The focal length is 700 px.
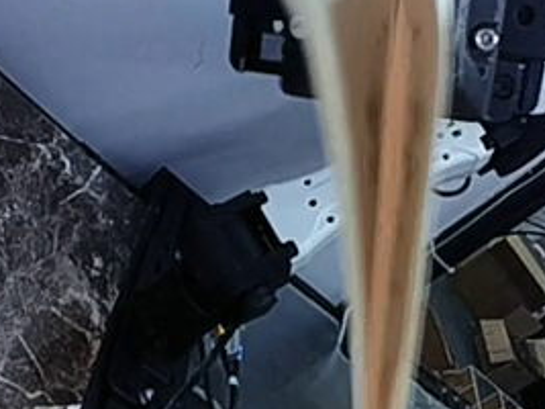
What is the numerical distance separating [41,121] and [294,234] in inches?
11.44

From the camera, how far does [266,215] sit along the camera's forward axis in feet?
1.725

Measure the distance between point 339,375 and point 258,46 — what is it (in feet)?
2.001

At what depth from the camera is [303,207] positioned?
527 mm

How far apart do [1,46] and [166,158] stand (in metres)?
0.217

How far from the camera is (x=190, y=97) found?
2.349 feet

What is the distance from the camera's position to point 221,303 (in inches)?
20.63

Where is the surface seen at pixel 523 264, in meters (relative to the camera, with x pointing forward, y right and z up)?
(3.546, 1.326, -0.328)

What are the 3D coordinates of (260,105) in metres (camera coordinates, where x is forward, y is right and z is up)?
(0.716, -0.013, 0.101)

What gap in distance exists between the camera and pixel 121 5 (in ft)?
2.188

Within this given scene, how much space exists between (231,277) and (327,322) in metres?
0.346

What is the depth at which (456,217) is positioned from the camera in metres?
0.777

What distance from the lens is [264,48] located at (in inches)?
8.88

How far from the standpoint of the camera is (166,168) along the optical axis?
76.2 cm

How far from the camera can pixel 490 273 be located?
3624 mm

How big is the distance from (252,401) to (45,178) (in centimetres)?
27.5

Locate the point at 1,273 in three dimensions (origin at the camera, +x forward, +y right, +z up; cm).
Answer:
(50.4, -20.6, -5.2)
